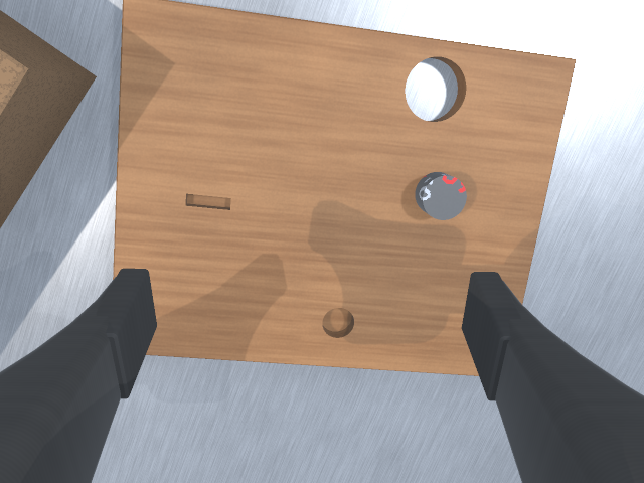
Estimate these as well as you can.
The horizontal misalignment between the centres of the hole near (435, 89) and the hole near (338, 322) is 9 cm.
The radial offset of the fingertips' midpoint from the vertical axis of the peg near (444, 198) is 5 cm.
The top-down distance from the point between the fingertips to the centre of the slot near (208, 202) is 3 cm.
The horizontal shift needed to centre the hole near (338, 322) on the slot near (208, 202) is 7 cm.
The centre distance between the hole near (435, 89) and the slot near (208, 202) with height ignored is 9 cm.
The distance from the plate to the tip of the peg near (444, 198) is 1 cm.
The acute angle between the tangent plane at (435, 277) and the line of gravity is 90 degrees.
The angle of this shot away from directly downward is 16 degrees.
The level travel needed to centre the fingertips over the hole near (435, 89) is 7 cm.
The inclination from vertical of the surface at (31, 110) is 0 degrees.
